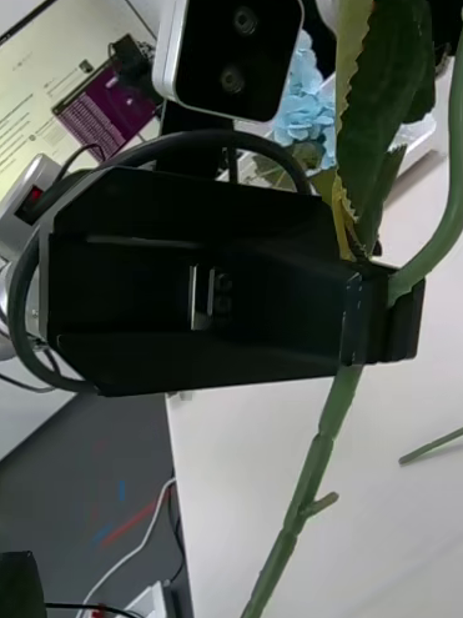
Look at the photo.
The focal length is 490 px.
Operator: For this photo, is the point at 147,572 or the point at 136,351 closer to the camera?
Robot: It looks like the point at 136,351 is nearer.
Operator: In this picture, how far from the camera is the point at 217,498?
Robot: 531 mm.
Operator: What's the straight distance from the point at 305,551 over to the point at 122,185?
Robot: approx 382 mm
